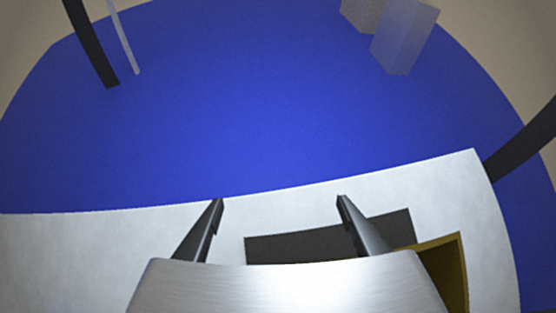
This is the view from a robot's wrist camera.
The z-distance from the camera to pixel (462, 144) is 4.7 ft.
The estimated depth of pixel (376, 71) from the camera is 5.8 ft.
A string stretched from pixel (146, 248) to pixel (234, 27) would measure 8.0 ft.
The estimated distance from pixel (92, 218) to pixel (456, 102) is 9.2 ft.
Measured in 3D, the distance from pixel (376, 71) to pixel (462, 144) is 3.5 ft.
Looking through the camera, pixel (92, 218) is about 0.7 ft away.
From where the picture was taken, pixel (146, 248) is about 0.7 ft away.
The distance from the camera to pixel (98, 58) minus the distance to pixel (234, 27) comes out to -2.7 ft.
